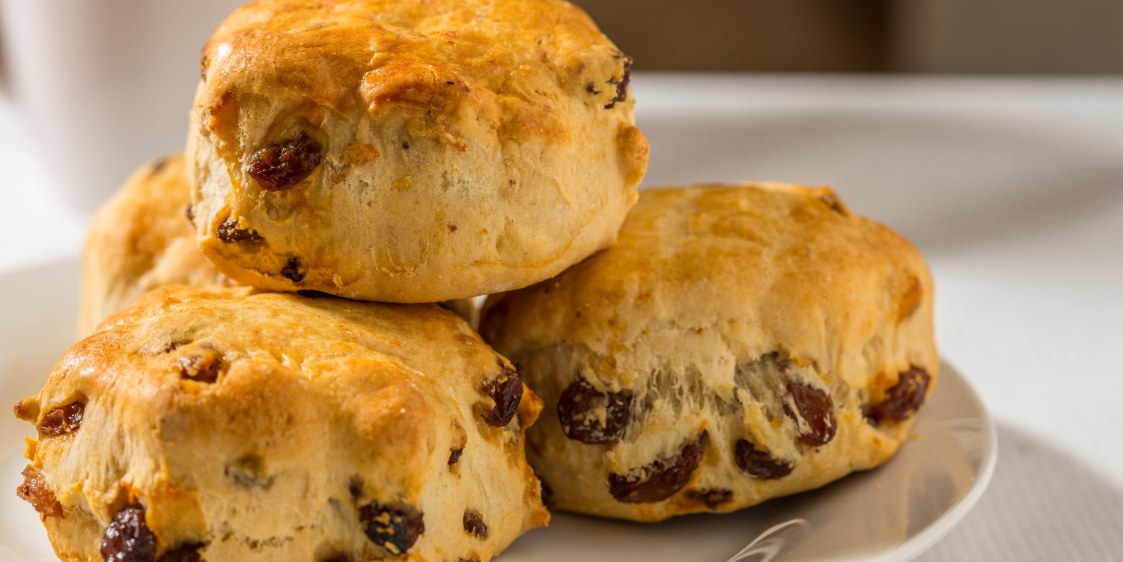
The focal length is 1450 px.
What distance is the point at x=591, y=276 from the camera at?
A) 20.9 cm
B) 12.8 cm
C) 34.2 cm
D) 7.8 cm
A) 20.9 cm
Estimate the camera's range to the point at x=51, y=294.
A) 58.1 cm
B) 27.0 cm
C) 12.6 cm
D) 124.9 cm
B) 27.0 cm
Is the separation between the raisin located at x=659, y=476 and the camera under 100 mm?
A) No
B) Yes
A) No
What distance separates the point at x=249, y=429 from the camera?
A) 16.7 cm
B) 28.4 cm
A) 16.7 cm
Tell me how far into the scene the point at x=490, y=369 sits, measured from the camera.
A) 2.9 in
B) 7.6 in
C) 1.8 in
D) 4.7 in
B) 7.6 in
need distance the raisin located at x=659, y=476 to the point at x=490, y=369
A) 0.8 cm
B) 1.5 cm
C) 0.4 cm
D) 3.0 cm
D) 3.0 cm
